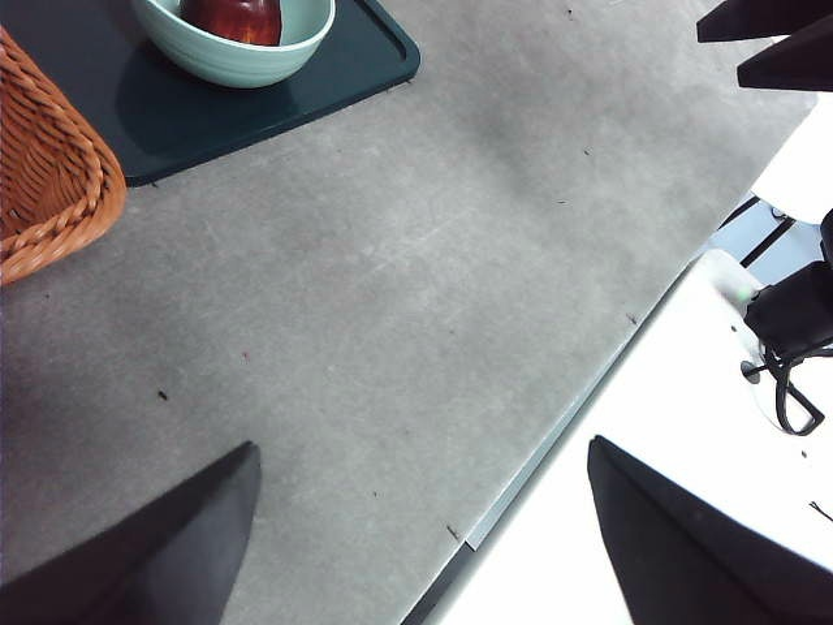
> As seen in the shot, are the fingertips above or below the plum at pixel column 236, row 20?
Below.
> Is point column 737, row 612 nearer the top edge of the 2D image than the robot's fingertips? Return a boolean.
False.
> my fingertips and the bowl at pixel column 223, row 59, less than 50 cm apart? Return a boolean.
True
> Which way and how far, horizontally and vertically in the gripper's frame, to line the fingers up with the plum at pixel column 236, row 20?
11 cm left / 11 cm up.
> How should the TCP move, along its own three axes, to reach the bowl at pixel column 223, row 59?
11 cm left / 9 cm up / 25 cm forward.
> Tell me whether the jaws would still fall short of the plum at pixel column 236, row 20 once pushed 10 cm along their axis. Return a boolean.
True
